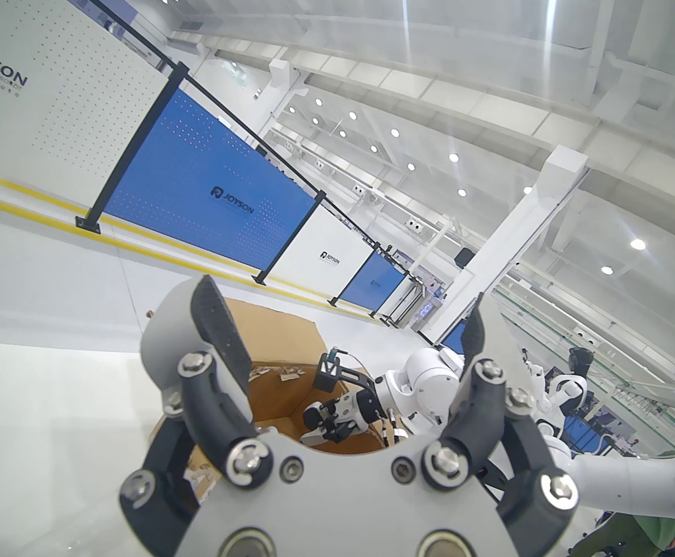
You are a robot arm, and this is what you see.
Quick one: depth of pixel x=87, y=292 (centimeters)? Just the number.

133.3

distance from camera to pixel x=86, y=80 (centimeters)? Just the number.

134.5

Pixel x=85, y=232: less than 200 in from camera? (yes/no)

yes

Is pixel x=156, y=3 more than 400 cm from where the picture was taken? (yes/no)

yes

